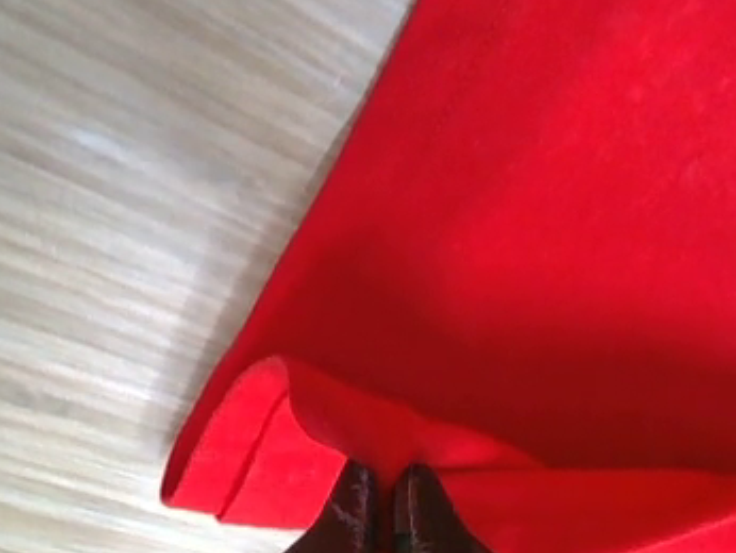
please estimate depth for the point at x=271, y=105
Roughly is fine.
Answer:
15 centimetres
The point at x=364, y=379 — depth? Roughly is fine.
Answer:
19 centimetres
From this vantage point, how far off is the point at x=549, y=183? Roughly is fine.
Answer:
17 centimetres
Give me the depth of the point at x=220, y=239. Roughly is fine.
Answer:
17 centimetres
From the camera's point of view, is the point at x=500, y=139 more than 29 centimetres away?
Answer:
no
